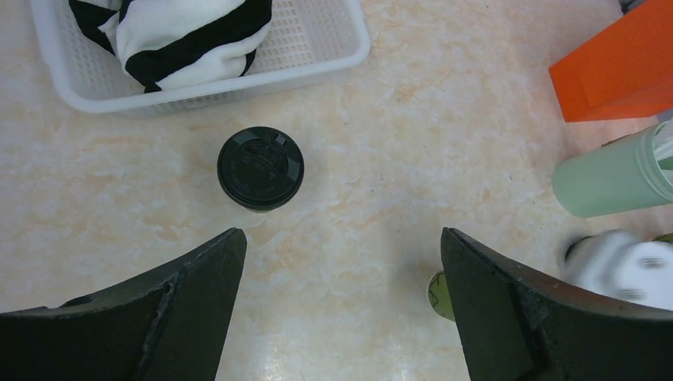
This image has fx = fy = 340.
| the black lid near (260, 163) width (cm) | 8.5 |
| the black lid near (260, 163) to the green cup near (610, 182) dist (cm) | 48.9 |
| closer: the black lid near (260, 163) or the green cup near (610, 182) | black lid |
